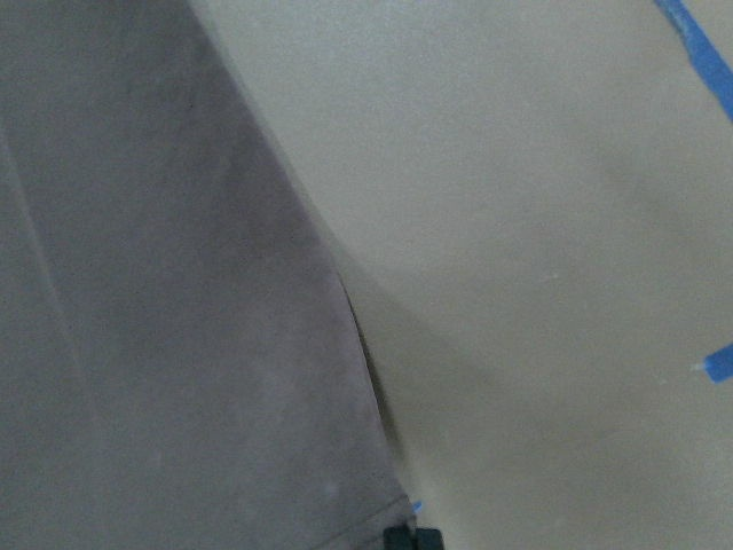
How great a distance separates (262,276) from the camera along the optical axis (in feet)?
0.751

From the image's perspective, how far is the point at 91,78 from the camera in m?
0.259

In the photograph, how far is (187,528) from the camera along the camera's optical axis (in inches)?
8.67

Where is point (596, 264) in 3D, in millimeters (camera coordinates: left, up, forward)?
(-88, 4, 204)

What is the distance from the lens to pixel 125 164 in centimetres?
25.2

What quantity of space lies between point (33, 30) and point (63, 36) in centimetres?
1.9

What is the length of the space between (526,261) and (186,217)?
0.151 m

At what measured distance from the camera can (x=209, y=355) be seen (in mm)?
231

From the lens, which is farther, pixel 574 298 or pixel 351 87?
pixel 351 87

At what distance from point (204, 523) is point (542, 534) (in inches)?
5.31

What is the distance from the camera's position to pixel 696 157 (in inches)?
7.84

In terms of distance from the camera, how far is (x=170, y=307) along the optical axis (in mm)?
239

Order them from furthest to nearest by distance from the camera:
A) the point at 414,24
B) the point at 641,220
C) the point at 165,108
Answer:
1. the point at 165,108
2. the point at 414,24
3. the point at 641,220

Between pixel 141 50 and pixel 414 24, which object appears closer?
pixel 414 24

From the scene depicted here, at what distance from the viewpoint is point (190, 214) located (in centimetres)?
24.1

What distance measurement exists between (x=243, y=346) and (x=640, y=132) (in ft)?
0.596

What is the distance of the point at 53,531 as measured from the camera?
23.5cm

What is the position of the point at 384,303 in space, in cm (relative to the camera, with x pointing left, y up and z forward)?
(-0.7, -1.2, 22.0)

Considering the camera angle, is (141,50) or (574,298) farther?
(141,50)

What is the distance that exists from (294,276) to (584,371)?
0.121 m

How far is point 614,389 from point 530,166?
0.091 metres

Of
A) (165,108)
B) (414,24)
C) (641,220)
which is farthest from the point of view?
(165,108)

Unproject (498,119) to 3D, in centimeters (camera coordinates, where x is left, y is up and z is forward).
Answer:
(-5.3, 6.3, 21.6)
